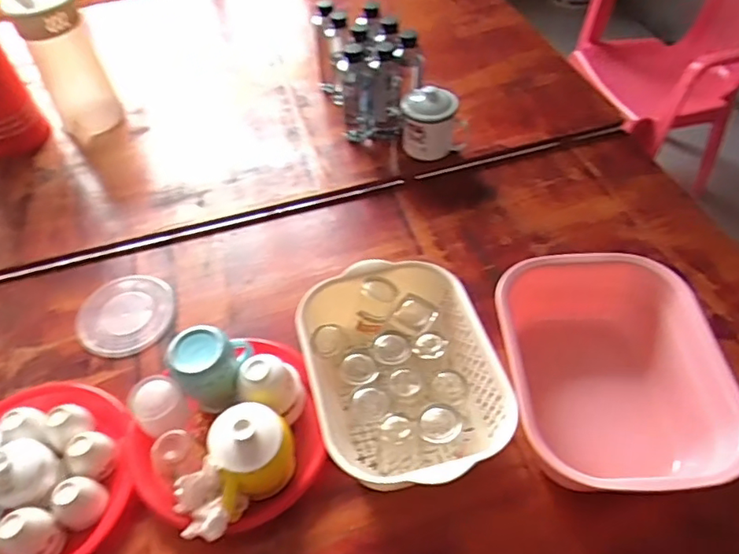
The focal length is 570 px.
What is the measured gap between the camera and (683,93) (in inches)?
53.04

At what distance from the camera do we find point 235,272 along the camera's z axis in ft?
2.988

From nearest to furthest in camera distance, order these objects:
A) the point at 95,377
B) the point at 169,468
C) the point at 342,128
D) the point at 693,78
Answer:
the point at 169,468
the point at 95,377
the point at 342,128
the point at 693,78

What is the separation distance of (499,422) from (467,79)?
78.4 centimetres

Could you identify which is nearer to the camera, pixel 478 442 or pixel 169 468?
pixel 169 468

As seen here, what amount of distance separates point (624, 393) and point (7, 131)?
44.57 inches

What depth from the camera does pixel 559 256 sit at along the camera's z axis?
0.762m

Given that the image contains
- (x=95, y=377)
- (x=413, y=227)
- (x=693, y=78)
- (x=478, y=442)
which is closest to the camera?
(x=478, y=442)

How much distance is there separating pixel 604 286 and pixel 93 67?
97.2 cm

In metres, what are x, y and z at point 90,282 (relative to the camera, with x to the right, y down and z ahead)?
(-0.460, 0.010, 0.916)

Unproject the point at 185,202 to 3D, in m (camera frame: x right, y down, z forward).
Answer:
(-0.322, -0.130, 0.976)

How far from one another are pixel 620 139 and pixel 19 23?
3.638 ft

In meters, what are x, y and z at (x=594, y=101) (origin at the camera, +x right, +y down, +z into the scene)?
(0.443, -0.347, 1.138)

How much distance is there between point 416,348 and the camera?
72.0 cm

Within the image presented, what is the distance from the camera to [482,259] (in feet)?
2.993

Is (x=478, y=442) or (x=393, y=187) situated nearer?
(x=478, y=442)

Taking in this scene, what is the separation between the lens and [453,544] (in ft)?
2.133

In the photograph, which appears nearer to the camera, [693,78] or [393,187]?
[393,187]

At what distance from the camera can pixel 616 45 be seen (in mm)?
1740

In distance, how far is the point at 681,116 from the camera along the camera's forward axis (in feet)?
4.670

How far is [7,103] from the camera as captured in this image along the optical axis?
993 millimetres

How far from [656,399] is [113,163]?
3.460 ft

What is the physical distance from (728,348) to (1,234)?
1148 millimetres
